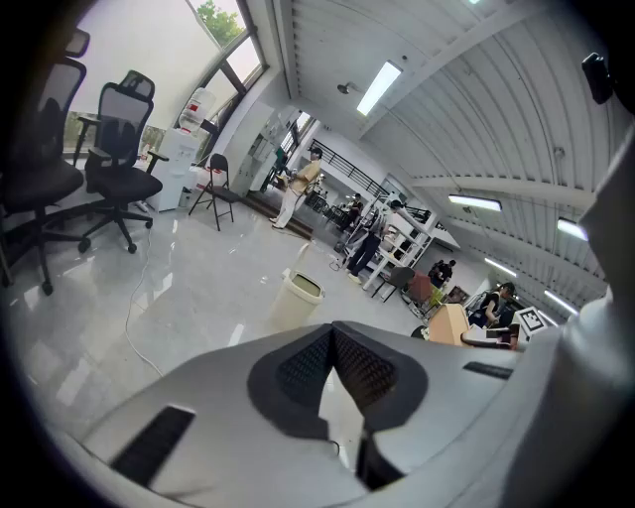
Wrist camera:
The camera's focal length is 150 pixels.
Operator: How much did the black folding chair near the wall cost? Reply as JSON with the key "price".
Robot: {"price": "can't tell from the photo"}
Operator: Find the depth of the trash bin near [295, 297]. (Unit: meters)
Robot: Maybe 0.86 meters.
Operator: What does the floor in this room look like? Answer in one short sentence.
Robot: The floor is pale, smooth and shiny.
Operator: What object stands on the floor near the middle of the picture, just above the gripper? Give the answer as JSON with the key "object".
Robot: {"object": "trash bin"}
